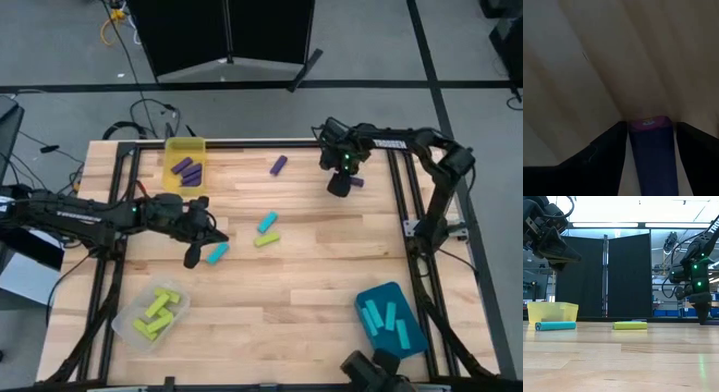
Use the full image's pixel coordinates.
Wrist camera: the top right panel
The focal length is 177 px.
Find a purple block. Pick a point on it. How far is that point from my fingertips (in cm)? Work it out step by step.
Where the fingertips would meet: at (651, 129), depth ≈ 10.9 cm
Purple block: at (648, 142), depth ≈ 10.0 cm
Forward = object depth - fingertip depth = 10.0 - 10.9 = -0.9 cm
Right of the fingertips ≈ -0.2 cm
Down from the fingertips ≈ 0.6 cm
Straight-line distance = sqrt(forward^2 + right^2 + down^2) = sqrt((-0.9)^2 + (-0.2)^2 + 0.6^2) = 1.1 cm
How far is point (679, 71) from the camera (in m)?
0.097
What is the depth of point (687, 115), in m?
0.107
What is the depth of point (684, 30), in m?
0.090
